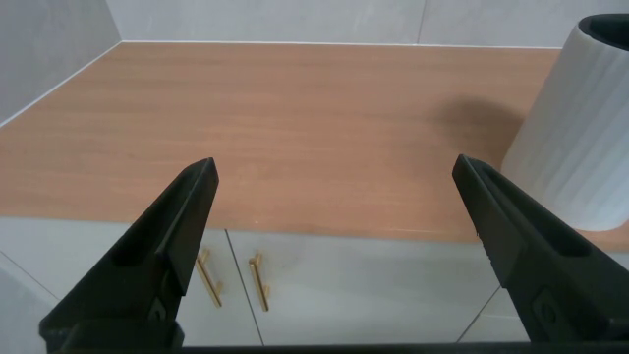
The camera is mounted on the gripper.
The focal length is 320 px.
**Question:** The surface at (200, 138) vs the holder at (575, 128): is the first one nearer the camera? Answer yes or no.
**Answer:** No.

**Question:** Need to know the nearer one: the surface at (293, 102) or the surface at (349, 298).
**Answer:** The surface at (349, 298).

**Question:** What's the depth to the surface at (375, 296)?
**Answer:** Around 19.9 inches.

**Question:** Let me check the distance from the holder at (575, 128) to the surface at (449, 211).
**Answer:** Around 6.0 inches.

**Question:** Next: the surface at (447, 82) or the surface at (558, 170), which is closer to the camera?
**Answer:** The surface at (558, 170).

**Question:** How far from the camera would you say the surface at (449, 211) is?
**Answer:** Around 15.5 inches.

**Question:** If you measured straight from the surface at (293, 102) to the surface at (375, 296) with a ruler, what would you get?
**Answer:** Around 14.6 inches.

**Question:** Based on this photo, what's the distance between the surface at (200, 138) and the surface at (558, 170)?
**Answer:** Around 19.1 inches.

